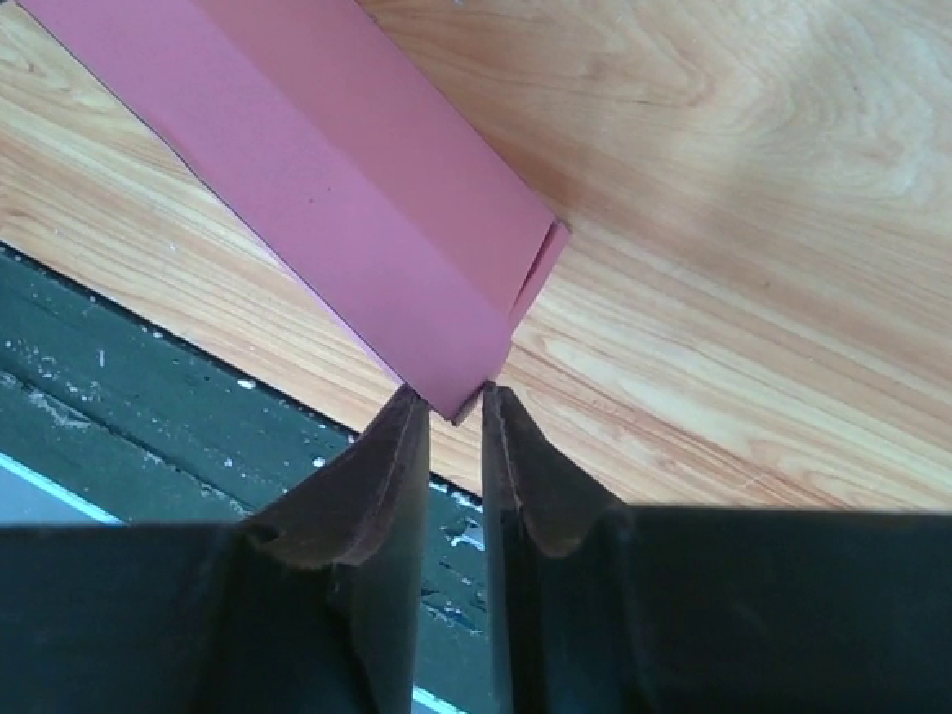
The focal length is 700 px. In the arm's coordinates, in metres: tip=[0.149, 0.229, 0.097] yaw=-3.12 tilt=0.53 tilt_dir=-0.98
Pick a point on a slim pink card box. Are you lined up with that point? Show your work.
Slim pink card box: at (208, 20)
Where the gripper would land: (518, 264)
Error right in the picture ~ -0.044 m
Error up in the picture ~ 0.075 m
Picture right, in the arm's axes = (cos(yaw), sin(yaw)) = (cos(-3.12), sin(-3.12)) = (-1.000, -0.022)
Picture up, in the arm's axes = (-sin(yaw), cos(yaw)) = (0.022, -1.000)
Move = error right * picture right + error up * picture up = -0.044 * (-1.000, -0.022) + 0.075 * (0.022, -1.000) = (0.046, -0.074) m
Target = tip + move = (0.149, 0.229) + (0.046, -0.074) = (0.195, 0.155) m
Length of the move = sqrt(0.046**2 + (-0.074)**2) = 0.087 m
Lined up (within 0.02 m)? 0.087 >= 0.02, so no
